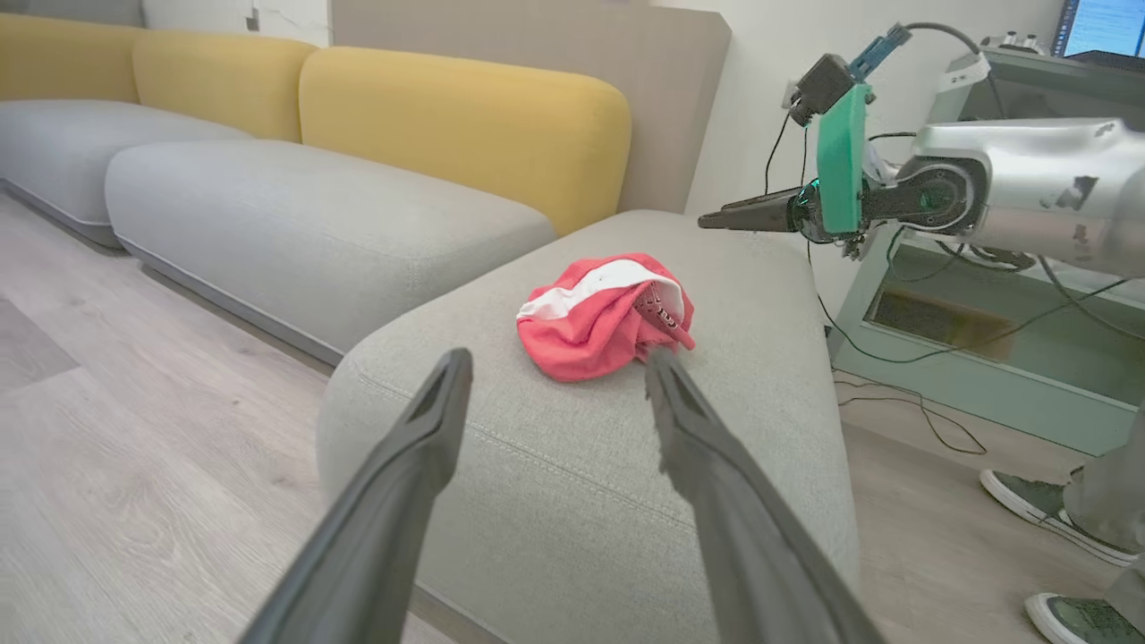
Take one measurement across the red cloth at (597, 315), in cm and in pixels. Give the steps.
True size ≈ 17.0 cm
Edges: (521, 338), (682, 290)
Apparent size = sqrt((682 - 521)^2 + (338 - 290)^2) = 168 px
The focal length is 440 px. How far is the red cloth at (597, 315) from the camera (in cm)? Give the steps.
Depth = focal length * true size / apparent size = 440 * 17.0 / 168 = 44.5 cm
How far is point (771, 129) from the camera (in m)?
1.36
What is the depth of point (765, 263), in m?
0.94
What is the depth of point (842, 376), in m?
1.32
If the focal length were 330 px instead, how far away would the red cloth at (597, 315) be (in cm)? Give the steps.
Depth = focal length * true size / apparent size = 330 * 17.0 / 168 = 33.4 cm
